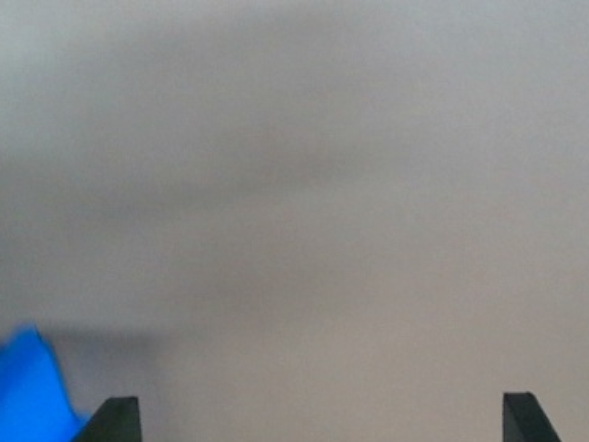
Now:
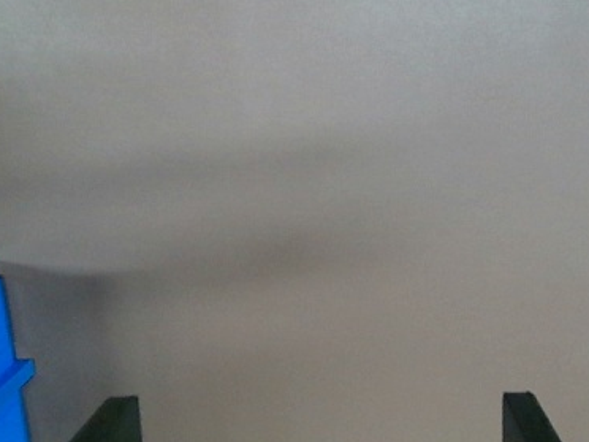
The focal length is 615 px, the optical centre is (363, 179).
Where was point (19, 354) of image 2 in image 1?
[77, 409]
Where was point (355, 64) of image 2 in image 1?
[402, 100]
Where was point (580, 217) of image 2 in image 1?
out of view
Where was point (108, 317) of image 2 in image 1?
[162, 370]
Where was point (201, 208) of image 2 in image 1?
[248, 259]
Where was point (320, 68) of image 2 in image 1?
[364, 108]
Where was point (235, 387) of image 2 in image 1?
[297, 425]
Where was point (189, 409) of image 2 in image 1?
out of view
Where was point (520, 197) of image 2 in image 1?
[585, 225]
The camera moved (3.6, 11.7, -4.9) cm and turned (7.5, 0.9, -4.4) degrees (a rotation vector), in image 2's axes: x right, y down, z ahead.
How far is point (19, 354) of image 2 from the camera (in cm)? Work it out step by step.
Same point in image 1: (77, 409)
Lens distortion: small
Corrected for the turn = (77, 409) rotated by (-7.5, -0.9, 4.4) degrees = (27, 483)
Disparity in y = 483 - 354 = 129 px
Pixels from centre = 483 - 179 = 304 px
Depth = (focal length * move down - pixels from centre * move ahead) / disparity = (615 * 11.7 - 304 * (-4.9)) / 129 = (7195.5 - (-1489.6)) / 129 = 8685.1 / 129 = 67.3 cm
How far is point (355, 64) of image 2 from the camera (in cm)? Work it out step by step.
Same point in image 1: (402, 100)
Lens distortion: small
Corrected for the turn = (402, 100) rotated by (-7.5, -0.9, 4.4) degrees = (395, 184)
Disparity in y = 184 - 64 = 120 px
Pixels from centre = 184 - 179 = 5 px
Depth = (focal length * move down - pixels from centre * move ahead) / disparity = (615 * 11.7 - 5 * (-4.9)) / 120 = (7195.5 - (-24.5)) / 120 = 7220 / 120 = 60.2 cm
